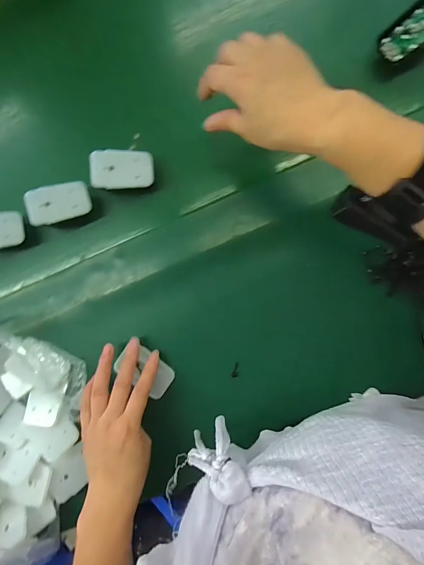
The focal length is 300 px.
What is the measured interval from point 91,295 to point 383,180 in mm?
330

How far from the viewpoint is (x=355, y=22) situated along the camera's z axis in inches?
13.84

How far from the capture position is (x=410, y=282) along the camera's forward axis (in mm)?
331

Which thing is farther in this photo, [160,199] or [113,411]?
[160,199]

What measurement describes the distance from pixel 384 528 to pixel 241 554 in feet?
0.283

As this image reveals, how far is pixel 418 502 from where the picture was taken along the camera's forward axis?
6.11 inches

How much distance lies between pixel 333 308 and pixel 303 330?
0.044 metres

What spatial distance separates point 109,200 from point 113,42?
0.328m

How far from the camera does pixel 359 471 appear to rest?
183 mm

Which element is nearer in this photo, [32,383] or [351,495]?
[351,495]

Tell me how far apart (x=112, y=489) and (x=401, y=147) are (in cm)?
37.9

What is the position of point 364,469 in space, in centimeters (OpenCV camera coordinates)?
(9.4, 11.4, 18.3)

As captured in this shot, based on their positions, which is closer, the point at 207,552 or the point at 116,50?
the point at 207,552

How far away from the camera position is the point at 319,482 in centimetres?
18.6

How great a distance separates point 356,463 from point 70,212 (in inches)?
14.48

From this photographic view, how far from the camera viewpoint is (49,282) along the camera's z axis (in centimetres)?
37.6

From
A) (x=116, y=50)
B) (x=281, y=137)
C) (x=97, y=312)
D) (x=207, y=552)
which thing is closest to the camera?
(x=207, y=552)

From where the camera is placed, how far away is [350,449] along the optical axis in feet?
0.657

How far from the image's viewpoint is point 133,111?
58.2 centimetres

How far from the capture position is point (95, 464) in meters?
0.296

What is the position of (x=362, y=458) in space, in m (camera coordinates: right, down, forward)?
(0.096, 0.112, 0.190)

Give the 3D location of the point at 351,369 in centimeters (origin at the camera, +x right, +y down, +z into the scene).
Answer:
(16.1, 10.1, 34.4)

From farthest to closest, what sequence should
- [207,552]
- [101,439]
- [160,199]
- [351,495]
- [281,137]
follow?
[160,199]
[101,439]
[281,137]
[207,552]
[351,495]
